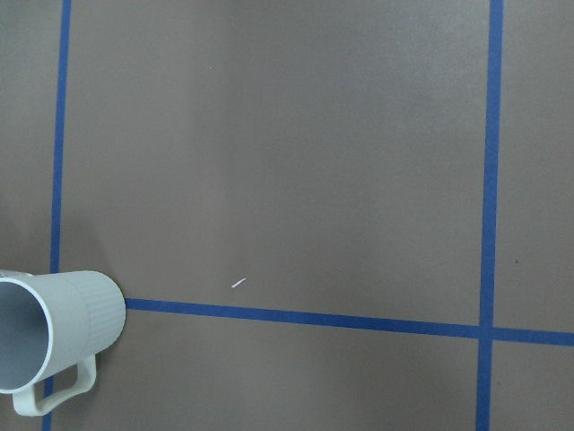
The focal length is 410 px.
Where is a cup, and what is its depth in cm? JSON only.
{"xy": [60, 318], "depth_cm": 30.4}
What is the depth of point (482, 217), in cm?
33.0
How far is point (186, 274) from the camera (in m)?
0.377
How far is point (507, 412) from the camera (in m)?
0.321
